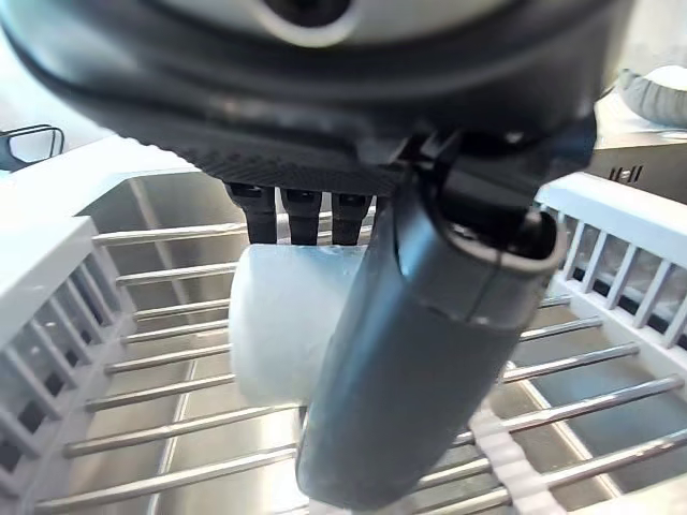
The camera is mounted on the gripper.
pixel x=512, y=473 or pixel x=333, y=358 nearer to camera
=> pixel x=333, y=358
Camera-to-pixel x=63, y=315 range in meters?
=> 0.165
the depth at pixel x=664, y=207 in meters?
=> 0.191
Is pixel x=238, y=315 at less than 0.06 m from the camera? Reply YES or NO.
=> NO.
Camera-to-pixel x=324, y=105 range in meters?
=> 0.049
Let me know the depth of pixel x=618, y=269. (in meters)
=> 0.201
Measure pixel x=512, y=473 to pixel x=324, y=105, straight line. (in meters)
=> 0.143
